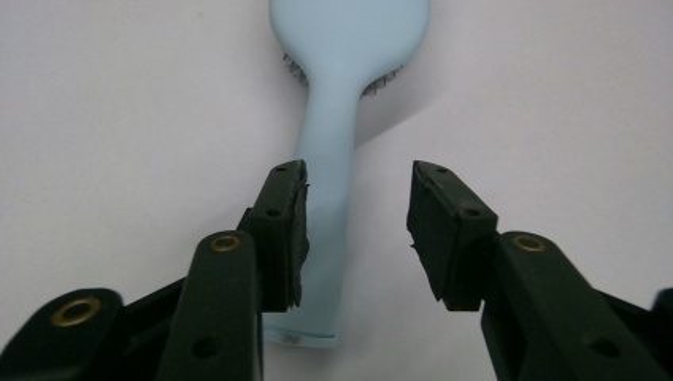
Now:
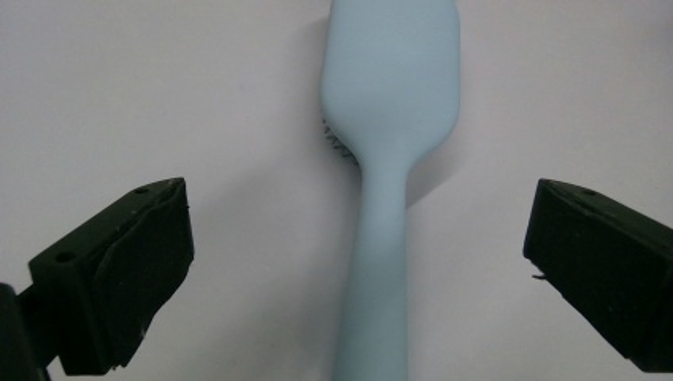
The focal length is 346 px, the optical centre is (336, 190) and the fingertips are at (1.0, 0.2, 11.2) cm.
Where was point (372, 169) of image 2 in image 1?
[319, 83]
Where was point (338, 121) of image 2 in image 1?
[286, 33]
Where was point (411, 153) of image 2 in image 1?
[366, 67]
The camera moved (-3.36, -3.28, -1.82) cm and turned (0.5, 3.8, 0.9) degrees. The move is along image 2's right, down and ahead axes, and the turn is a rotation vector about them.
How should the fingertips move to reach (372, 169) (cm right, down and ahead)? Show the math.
Same point in image 1: (319, 83)
Lens distortion: small
Without the rotation = (319, 83) rotated by (-0.5, -3.8, -0.9) degrees = (294, 86)
Shift in y = 86 − 169 = -83 px
Pixels from centre = 86 − 190 = -104 px
Depth = (focal length × move down − pixels from centre × move ahead) / shift = (346 × (-3.28) − (-104) × (-1.82)) / (-83) = (-1134.88 − 189.28) / (-83) = -1324.16 / (-83) = 16.0 cm
Right of the camera = (x − centre x) × depth / focal length = (372 − 336) × 16.0 / 346 = 1.7 cm
Down from the camera = (y − centre y) × depth / focal length = (169 − 190) × 16.0 / 346 = -1.0 cm
From the fingertips = (right, down, depth) − fingertips = (1.7, -1.0, 16.0) − (1.0, 0.2, 11.2) = (0.7, -1.2, 4.8) cm
Would the fingertips close on that exact spot? no
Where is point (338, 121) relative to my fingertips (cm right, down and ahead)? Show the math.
Same point in image 1: (286, 33)
Lens distortion: small
Without the rotation = (286, 33) rotated by (-0.5, -3.8, -0.9) degrees = (260, 36)
Shift in y = 36 − 121 = -85 px
Pixels from centre = 36 − 190 = -154 px
Depth = (focal length × move down − pixels from centre × move ahead) / shift = (346 × (-3.28) − (-154) × (-1.82)) / (-85) = (-1134.88 − 280.28) / (-85) = -1415.16 / (-85) = 16.6 cm
Right of the camera = (x − centre x) × depth / focal length = (338 − 336) × 16.6 / 346 = 0.1 cm
Down from the camera = (y − centre y) × depth / focal length = (121 − 190) × 16.6 / 346 = -3.3 cm
From the fingertips = (right, down, depth) − fingertips = (0.1, -3.3, 16.6) − (1.0, 0.2, 11.2) = (-0.9, -3.5, 5.4) cm
Would the fingertips close on that exact spot? no
